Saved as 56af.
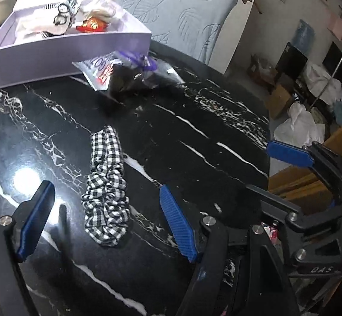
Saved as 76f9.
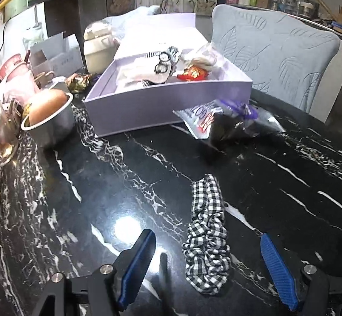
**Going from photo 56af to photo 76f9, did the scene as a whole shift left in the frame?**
No

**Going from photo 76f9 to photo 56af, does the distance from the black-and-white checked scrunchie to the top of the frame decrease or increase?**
Decrease

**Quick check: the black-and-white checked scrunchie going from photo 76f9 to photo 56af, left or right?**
Left

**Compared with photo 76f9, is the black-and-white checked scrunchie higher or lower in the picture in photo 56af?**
Higher

